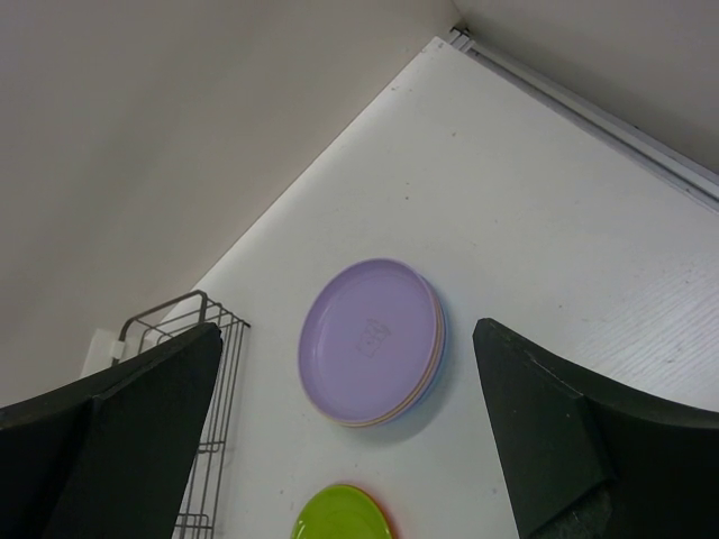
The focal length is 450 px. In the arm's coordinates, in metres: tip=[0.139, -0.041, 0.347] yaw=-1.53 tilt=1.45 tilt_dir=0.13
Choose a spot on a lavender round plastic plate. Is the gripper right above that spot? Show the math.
Lavender round plastic plate: pixel (367, 336)
Spot straight below the gripper: (597, 455)
Error right in the image ≈ -0.227 m
Error up in the image ≈ 0.165 m
Image right, in the arm's axes = (cos(yaw), sin(yaw)) = (cos(-1.53), sin(-1.53)) = (0.041, -0.999)
Image up, in the arm's axes = (-sin(yaw), cos(yaw)) = (0.999, 0.041)
Move = error right × image right + error up × image up = -0.227 × (0.041, -0.999) + 0.165 × (0.999, 0.041) = (0.156, 0.234) m
Target = tip + move = (0.139, -0.041) + (0.156, 0.234) = (0.295, 0.193) m
Distance to move = √(0.156² + 0.234²) = 0.281 m
Lined up (within 0.02 m)? 0.281 ≥ 0.02, so no
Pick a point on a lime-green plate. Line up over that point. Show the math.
Lime-green plate: pixel (340, 511)
Spot straight below the gripper: (597, 455)
Error right in the image ≈ -0.270 m
Error up in the image ≈ -0.031 m
Image right, in the arm's axes = (cos(yaw), sin(yaw)) = (cos(-1.53), sin(-1.53)) = (0.041, -0.999)
Image up, in the arm's axes = (-sin(yaw), cos(yaw)) = (0.999, 0.041)
Move = error right × image right + error up × image up = -0.270 × (0.041, -0.999) + (-0.031) × (0.999, 0.041) = (-0.042, 0.268) m
Target = tip + move = (0.139, -0.041) + (-0.042, 0.268) = (0.097, 0.227) m
Distance to move = √((-0.042)² + 0.268²) = 0.271 m
Lined up to begin with (within 0.02 m)? 0.271 ≥ 0.02, so no
